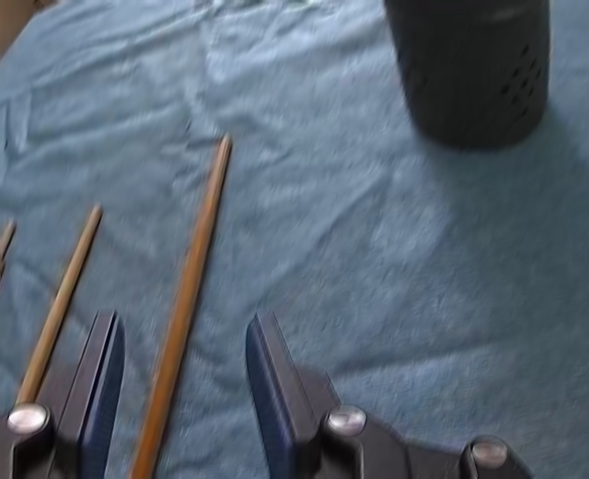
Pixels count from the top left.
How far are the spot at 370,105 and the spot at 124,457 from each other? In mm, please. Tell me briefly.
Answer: Straight line: 203 mm.
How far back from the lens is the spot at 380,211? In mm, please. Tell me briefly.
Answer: Depth: 206 mm.
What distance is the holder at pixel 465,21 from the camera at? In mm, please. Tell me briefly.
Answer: It's 154 mm away.
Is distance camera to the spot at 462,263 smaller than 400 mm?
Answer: yep
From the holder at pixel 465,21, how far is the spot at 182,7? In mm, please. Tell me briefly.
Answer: approx 305 mm
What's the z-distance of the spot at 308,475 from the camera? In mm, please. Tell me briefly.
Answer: About 74 mm.
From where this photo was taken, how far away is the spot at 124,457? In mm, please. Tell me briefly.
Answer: 173 mm, roughly.
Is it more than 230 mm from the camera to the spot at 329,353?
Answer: nope
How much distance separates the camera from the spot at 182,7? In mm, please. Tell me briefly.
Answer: 382 mm, roughly.
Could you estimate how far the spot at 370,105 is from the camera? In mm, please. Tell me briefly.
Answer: Depth: 244 mm.
